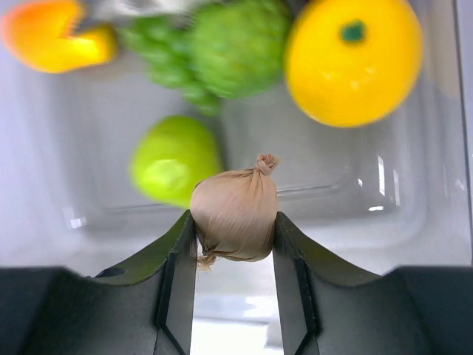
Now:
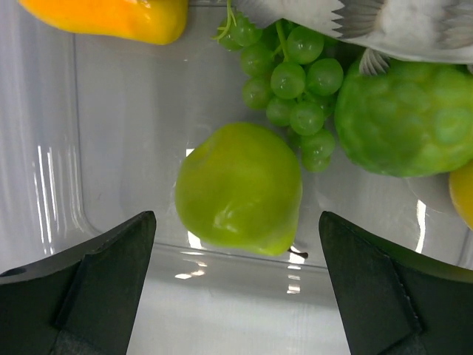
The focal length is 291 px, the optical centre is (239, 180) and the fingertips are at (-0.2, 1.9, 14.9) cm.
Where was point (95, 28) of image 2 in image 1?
[65, 65]
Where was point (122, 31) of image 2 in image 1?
[79, 61]
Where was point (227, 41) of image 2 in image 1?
[135, 47]
